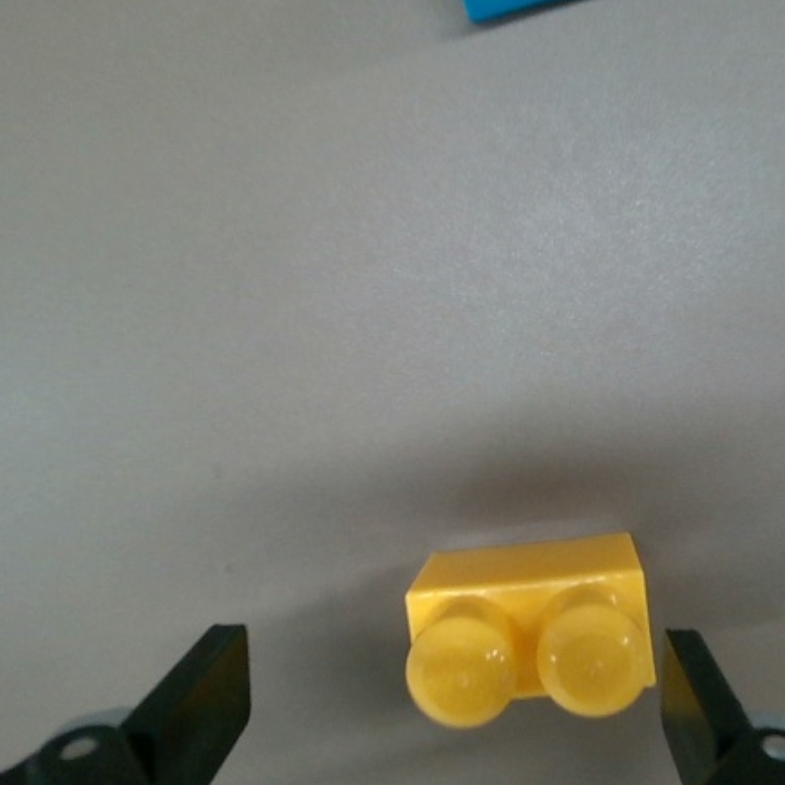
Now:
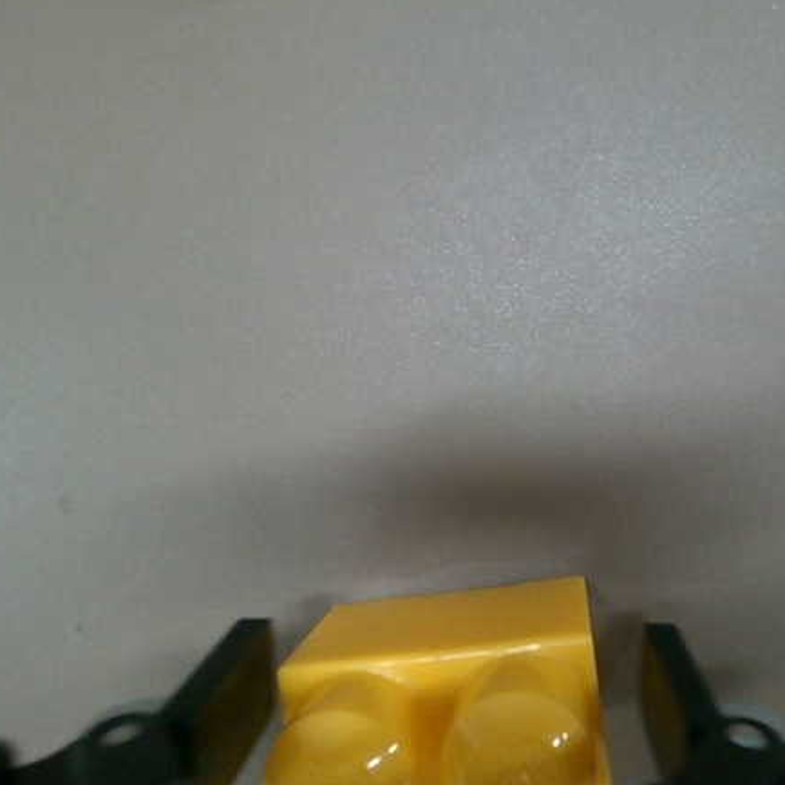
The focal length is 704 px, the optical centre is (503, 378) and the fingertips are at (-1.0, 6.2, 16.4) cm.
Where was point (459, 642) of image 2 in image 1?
[539, 576]
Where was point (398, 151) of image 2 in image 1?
[487, 194]
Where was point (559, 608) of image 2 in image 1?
[614, 554]
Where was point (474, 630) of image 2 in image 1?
[550, 568]
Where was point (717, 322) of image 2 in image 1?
[739, 334]
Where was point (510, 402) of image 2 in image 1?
[574, 395]
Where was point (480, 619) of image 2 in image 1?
[553, 561]
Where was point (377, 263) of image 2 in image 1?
[469, 283]
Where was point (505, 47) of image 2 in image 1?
[574, 112]
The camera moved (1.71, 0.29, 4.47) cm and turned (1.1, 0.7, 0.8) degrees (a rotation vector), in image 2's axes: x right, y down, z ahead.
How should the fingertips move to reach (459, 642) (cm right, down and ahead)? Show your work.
Match in image 1: (539, 576)
Lens distortion: small
Corrected for the turn = (539, 576) rotated by (-1.1, -0.7, -0.8) degrees = (533, 590)
Disparity in x = 533 - 459 = 74 px
Pixels from centre = 533 - 503 = 30 px
Depth = (focal length · move right - pixels from centre · move ahead) / disparity = (704 · 1.71 - 30 · 4.47) / 74 = (1203.84 - 134.1) / 74 = 1069.74 / 74 = 14.5 cm
Right of the camera = (x - centre x) · depth / focal length = (459 - 503) · 14.5 / 704 = -0.9 cm
Down from the camera = (y - centre y) · depth / focal length = (642 - 378) · 14.5 / 704 = 5.4 cm
Offset = (right, down, depth) - fingertips = (-0.9, 5.4, 14.5) - (-1.0, 6.2, 16.4) = (0.1, -0.8, -1.9) cm
Would the fingertips close on that exact spot? yes
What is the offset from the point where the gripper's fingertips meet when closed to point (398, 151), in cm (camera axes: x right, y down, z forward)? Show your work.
Match in image 1: (487, 194)
Lens distortion: small
Corrected for the turn = (487, 194) rotated by (-1.1, -0.7, -0.8) degrees = (476, 209)
Disparity in x = 476 - 398 = 78 px
Pixels from centre = 476 - 503 = -27 px
Depth = (focal length · move right - pixels from centre · move ahead) / disparity = (704 · 1.71 - (-27) · 4.47) / 78 = (1203.84 - (-120.69)) / 78 = 1324.53 / 78 = 17.0 cm
Right of the camera = (x - centre x) · depth / focal length = (398 - 503) · 17.0 / 704 = -2.5 cm
Down from the camera = (y - centre y) · depth / focal length = (151 - 378) · 17.0 / 704 = -5.5 cm
Offset = (right, down, depth) - fingertips = (-2.5, -5.5, 17.0) - (-1.0, 6.2, 16.4) = (-1.5, -11.7, 0.6) cm
Would the fingertips close on that exact spot? no
